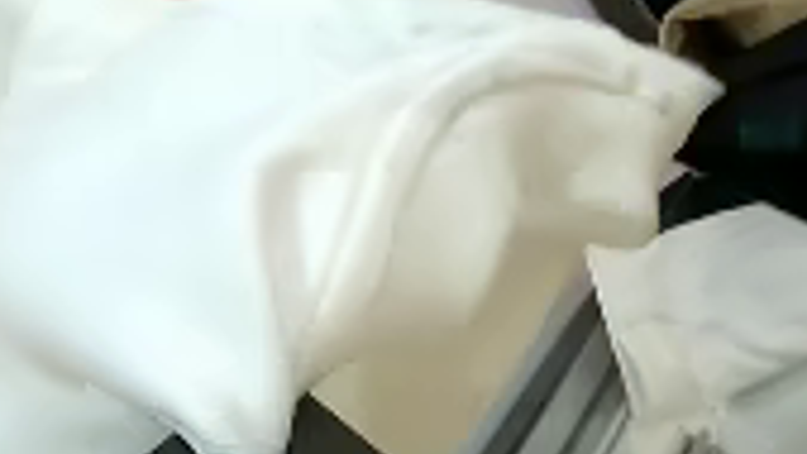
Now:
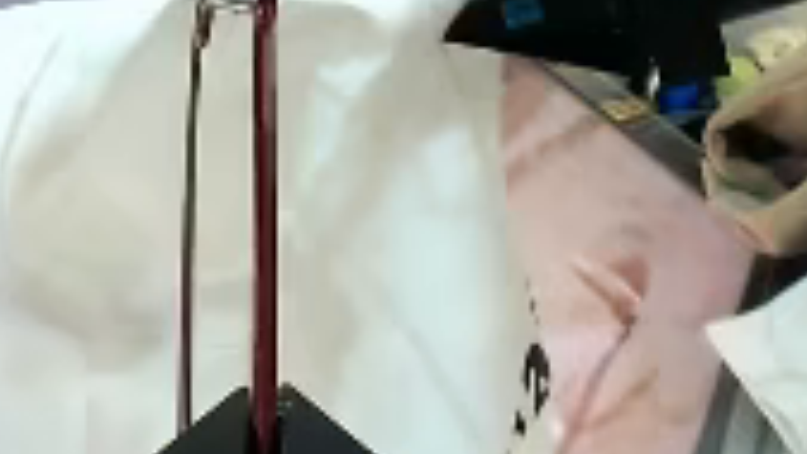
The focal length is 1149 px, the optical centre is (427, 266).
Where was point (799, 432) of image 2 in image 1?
[645, 381]
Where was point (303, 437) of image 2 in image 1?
on the gripper
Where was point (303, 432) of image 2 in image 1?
on the gripper
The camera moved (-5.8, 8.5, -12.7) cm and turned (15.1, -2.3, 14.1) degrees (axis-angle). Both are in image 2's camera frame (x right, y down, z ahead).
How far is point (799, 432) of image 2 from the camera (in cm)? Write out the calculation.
In image 1: (645, 381)
Lens distortion: small
Corrected for the turn = (645, 381) rotated by (-15.1, 2.3, -14.1) degrees = (769, 634)
Parallax in y = 634 − 432 = 202 px
Pixels from centre = 634 − 266 = 368 px
Depth = (focal length × move down − pixels from centre × move ahead) ÷ parallax = (1149 × 8.5 − 368 × (-12.7)) ÷ 202 = (9766.5 − (-4673.6)) ÷ 202 = 14440.1 ÷ 202 = 71.5 cm
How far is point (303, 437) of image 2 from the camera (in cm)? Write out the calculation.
In image 1: it moves with the camera, so can't triangulate
Estimated depth ≈ 14.1 cm
